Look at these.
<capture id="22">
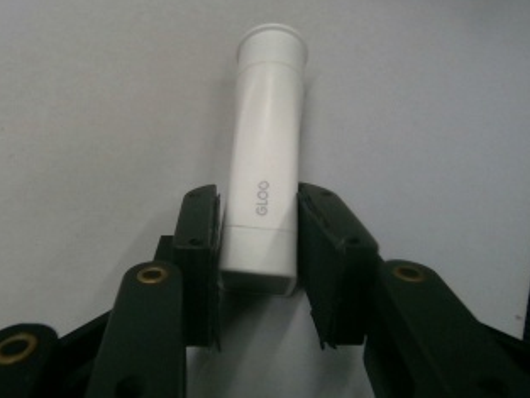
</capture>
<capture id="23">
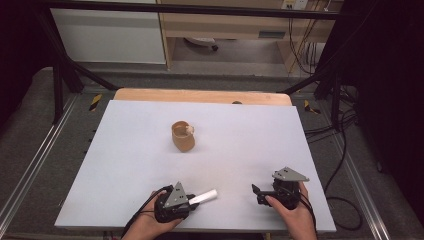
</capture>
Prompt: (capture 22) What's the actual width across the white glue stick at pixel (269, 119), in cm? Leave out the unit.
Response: 1.7

